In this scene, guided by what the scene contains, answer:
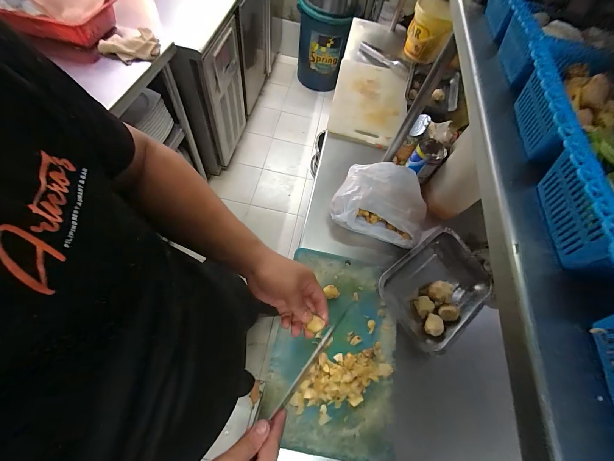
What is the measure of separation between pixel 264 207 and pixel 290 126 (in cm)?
64.0

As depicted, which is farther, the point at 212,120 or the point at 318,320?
the point at 212,120

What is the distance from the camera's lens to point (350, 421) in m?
0.449

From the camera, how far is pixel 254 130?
1.708 meters

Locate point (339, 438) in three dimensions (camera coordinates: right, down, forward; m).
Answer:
(0.054, 0.348, 0.436)

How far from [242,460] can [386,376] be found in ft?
0.968

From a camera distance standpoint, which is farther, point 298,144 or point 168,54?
point 298,144

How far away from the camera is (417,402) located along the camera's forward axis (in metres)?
0.470

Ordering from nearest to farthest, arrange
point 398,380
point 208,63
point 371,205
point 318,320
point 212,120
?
1. point 318,320
2. point 398,380
3. point 371,205
4. point 208,63
5. point 212,120

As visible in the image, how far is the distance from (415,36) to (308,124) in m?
0.947

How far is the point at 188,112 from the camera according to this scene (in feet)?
3.779

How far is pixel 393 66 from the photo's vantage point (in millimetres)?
911

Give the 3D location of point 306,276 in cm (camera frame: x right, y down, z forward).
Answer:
(0.0, 7.1, 39.5)

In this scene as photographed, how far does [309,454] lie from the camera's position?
0.424 m

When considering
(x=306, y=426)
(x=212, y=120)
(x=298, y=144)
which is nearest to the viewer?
(x=306, y=426)

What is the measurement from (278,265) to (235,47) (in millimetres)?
1360

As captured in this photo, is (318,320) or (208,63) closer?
(318,320)

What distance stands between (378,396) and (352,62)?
39.22 inches

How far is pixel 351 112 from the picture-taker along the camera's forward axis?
32.36 inches

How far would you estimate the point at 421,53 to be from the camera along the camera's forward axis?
3.122ft

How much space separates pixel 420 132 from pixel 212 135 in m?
0.998

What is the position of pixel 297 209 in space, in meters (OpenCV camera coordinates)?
(-0.055, -0.128, 1.553)

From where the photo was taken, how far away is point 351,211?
1.854 ft
